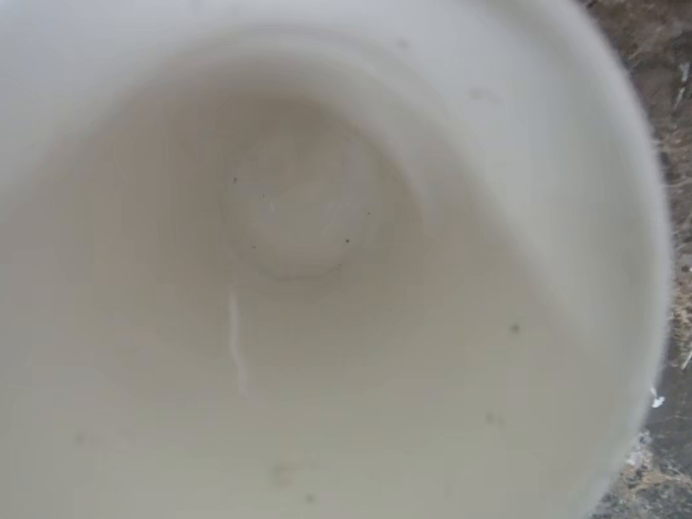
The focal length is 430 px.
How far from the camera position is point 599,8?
0.140 metres

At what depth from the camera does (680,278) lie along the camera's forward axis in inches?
6.59

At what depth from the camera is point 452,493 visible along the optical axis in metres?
0.064

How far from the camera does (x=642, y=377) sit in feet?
0.151

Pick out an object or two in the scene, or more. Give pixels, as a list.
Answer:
- light green mug (271, 273)

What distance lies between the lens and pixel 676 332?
0.173 meters

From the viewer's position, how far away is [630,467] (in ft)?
0.618
